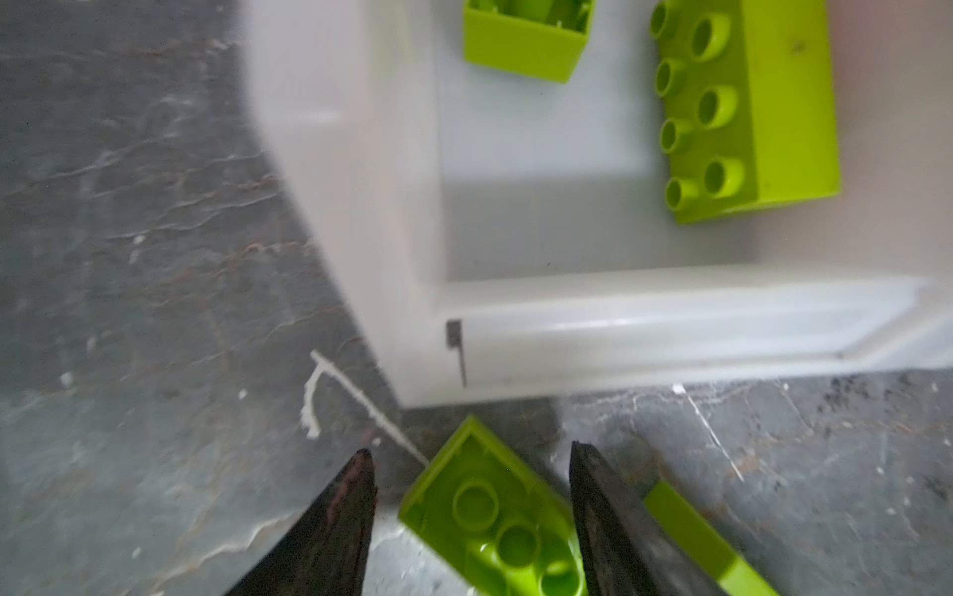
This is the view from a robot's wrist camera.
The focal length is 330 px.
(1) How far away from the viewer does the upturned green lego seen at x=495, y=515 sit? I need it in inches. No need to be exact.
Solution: 4
